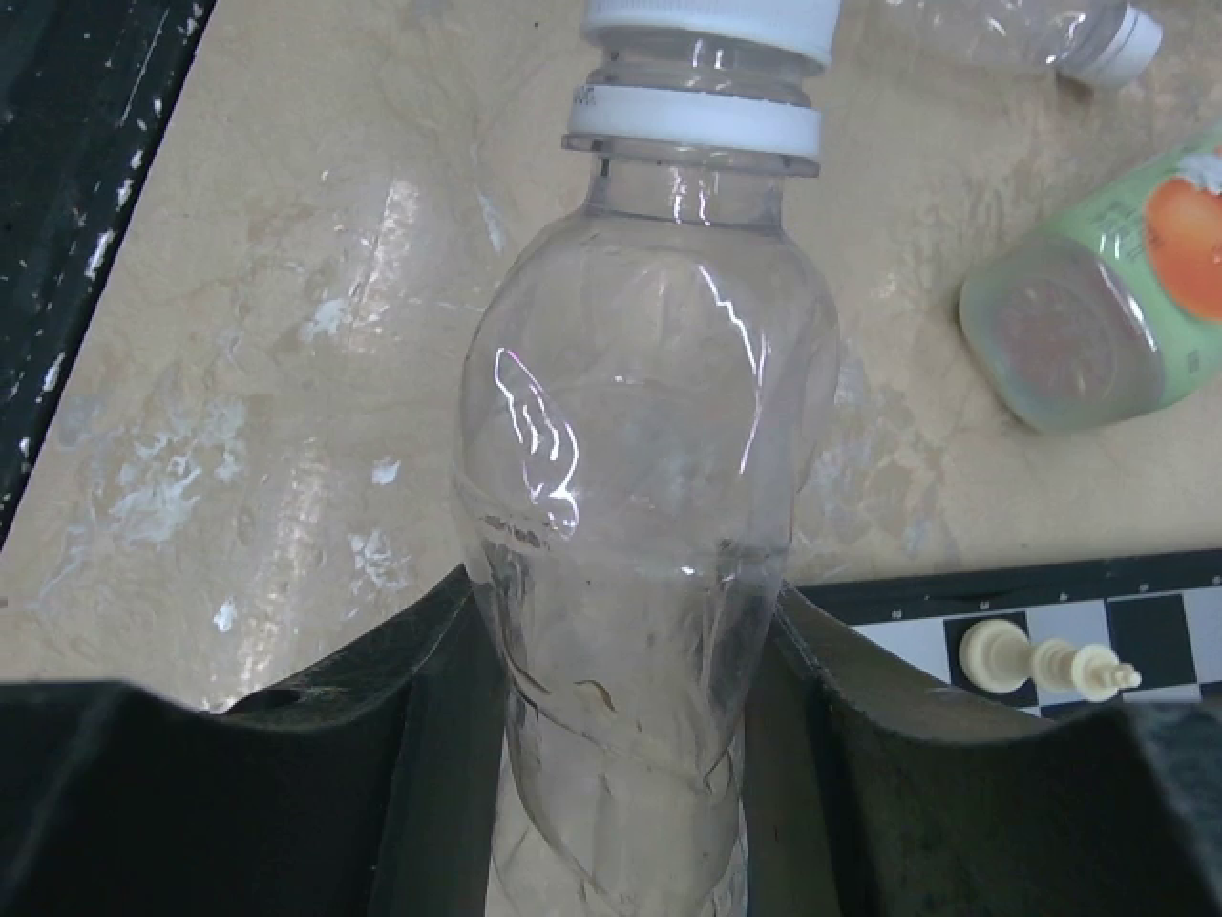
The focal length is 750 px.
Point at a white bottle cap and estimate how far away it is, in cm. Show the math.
Pixel: (634, 113)
Edges: (573, 106), (817, 133)
Size in the image = sqrt((817 - 573)^2 + (133 - 106)^2) = 245 px
Real size ≈ 2.8 cm
Distance from the camera = focal length * real size / size in the image = 750 * 2.8 / 245 = 8.6 cm
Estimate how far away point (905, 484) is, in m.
0.30
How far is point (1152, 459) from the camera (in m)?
0.33
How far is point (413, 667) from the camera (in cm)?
8.6
